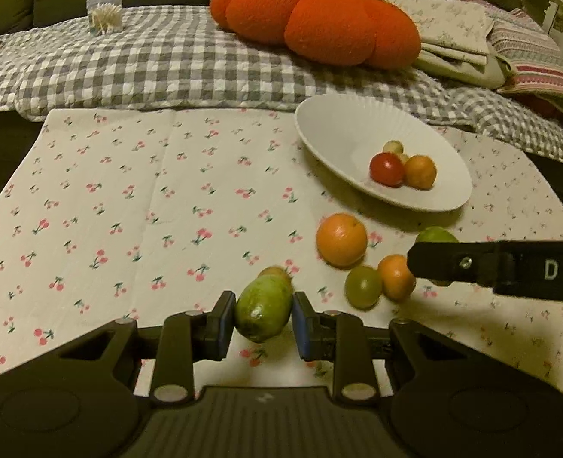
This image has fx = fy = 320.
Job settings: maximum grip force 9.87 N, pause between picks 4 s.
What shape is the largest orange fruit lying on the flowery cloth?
Round, like a ball
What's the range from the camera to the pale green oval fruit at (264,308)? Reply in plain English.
The distance between the lens and the pale green oval fruit at (264,308) is 136 mm.
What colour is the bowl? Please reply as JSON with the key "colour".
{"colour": "white"}
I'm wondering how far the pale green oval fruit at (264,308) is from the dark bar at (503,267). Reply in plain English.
From the dark bar at (503,267) to the pale green oval fruit at (264,308) it is 103 mm.
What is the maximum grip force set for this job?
9.87 N
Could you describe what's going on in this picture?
A dark gripper is reaching over a table covered with a pale cloth patterned with small pink flowers, with a green, fruit-like object between its fingers. More round fruit-like items lie on the cloth, and a white bowl nearby holds a few others. Behind the table there is a checkered cloth with orange, pumpkin-like objects and some folded fabrics on it.
